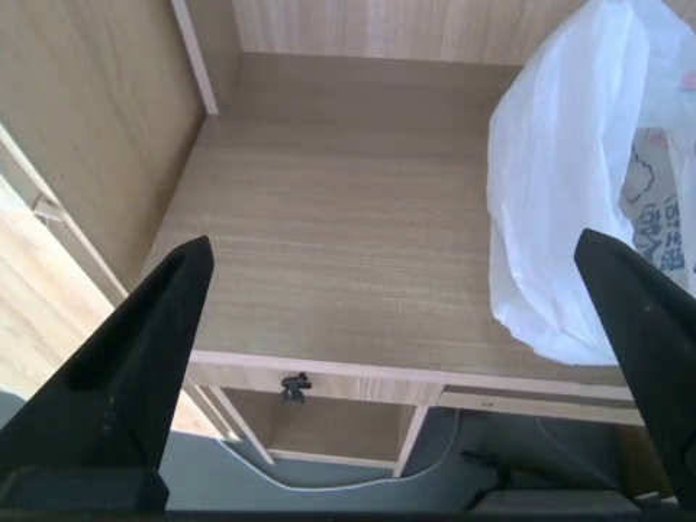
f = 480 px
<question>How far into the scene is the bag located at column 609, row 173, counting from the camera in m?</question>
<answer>0.336</answer>
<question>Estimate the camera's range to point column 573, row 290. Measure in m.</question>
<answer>0.349</answer>
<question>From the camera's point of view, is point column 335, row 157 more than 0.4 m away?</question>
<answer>yes</answer>
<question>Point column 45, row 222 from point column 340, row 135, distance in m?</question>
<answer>0.327</answer>
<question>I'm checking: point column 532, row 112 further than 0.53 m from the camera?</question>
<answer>no</answer>
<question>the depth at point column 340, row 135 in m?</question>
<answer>0.582</answer>
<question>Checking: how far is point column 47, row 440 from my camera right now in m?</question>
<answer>0.073</answer>
